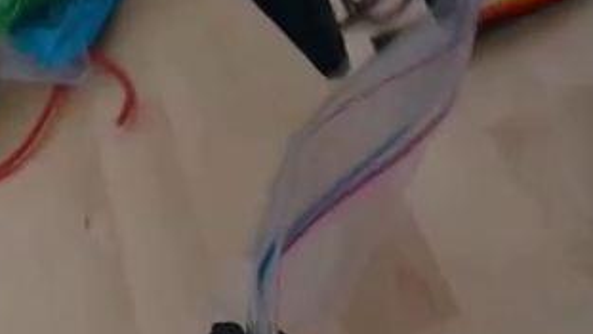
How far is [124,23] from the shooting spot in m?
0.38

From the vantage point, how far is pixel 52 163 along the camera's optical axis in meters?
0.34

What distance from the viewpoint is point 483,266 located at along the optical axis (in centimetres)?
24.1

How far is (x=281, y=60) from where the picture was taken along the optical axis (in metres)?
0.32

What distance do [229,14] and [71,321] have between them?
0.19 meters

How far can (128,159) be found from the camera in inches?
12.68

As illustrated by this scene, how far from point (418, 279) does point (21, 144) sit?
0.24 m

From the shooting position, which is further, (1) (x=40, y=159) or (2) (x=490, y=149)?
(1) (x=40, y=159)

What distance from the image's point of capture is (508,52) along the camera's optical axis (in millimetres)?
286

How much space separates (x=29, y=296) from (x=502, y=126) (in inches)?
9.24

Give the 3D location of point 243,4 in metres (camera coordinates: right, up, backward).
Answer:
(-0.031, 0.089, -0.353)

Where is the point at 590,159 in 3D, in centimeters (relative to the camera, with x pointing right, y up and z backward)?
(10.8, 0.2, -25.1)

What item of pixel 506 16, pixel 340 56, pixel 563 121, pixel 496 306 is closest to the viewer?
pixel 340 56

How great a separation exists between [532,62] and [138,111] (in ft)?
0.63

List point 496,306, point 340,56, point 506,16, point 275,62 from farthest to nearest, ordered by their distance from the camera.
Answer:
point 275,62
point 506,16
point 496,306
point 340,56

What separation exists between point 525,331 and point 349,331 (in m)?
0.06

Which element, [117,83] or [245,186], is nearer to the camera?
[245,186]

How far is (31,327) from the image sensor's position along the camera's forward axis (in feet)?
0.94

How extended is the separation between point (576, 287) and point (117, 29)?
0.28 m

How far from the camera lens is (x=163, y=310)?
270 millimetres

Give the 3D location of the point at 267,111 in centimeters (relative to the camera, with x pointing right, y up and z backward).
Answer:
(-1.5, 2.7, -30.9)

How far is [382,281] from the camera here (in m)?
0.25

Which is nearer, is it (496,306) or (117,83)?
(496,306)
